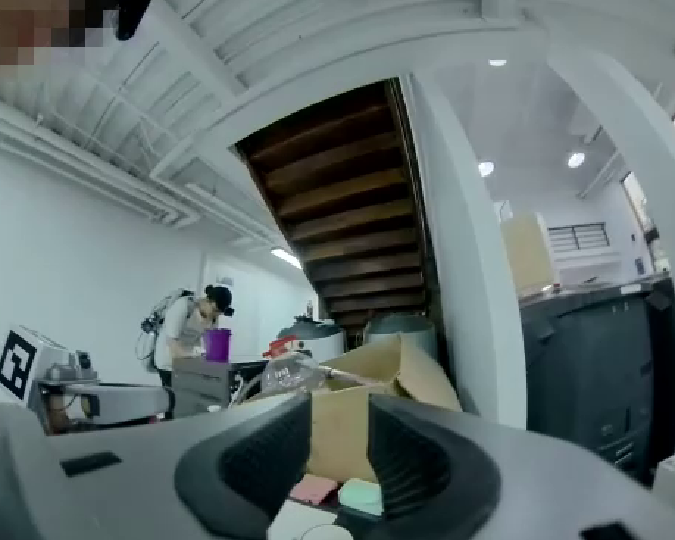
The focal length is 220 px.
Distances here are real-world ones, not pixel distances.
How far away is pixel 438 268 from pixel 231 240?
287.5 centimetres

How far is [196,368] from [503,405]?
1.283m

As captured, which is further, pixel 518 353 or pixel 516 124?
pixel 516 124

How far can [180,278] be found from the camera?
2.367 meters

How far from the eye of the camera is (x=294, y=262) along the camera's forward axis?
3.684 metres

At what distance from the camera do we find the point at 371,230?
2.085m

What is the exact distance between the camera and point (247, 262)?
3512 mm

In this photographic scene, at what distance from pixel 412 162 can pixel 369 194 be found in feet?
1.413

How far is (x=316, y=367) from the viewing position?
2.767ft

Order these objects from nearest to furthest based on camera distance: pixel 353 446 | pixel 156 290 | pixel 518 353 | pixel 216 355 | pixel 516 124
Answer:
pixel 353 446
pixel 518 353
pixel 216 355
pixel 156 290
pixel 516 124

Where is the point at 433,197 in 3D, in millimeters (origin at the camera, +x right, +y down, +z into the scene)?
(788, -607, 1736)

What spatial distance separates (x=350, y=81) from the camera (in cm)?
113.8

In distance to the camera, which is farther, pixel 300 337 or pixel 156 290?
pixel 156 290

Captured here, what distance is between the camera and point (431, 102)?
922mm

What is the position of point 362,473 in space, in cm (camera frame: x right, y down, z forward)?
(6.2, 50.6, 42.8)

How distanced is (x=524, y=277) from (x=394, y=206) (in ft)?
4.038

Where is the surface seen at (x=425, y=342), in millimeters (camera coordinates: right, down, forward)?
(610, 492, 1421)

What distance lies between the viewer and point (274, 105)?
4.128 feet

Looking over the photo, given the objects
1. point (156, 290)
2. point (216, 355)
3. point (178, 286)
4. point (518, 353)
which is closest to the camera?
point (518, 353)

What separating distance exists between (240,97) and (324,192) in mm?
969

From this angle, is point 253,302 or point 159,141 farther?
point 253,302

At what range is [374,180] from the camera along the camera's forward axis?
5.666 ft

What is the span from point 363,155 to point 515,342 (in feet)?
5.035
